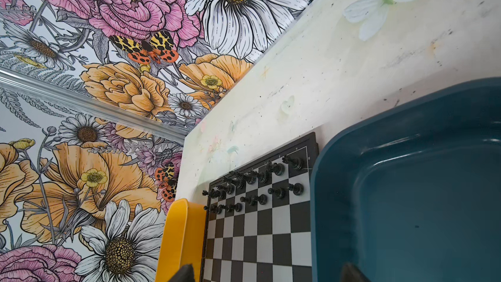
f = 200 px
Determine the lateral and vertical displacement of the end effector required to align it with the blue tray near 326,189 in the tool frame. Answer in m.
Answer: 0.062 meters to the right / 0.024 meters down.
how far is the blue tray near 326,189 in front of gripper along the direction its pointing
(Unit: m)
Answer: 0.103 meters.
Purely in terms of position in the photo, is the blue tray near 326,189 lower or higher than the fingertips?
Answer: Higher.
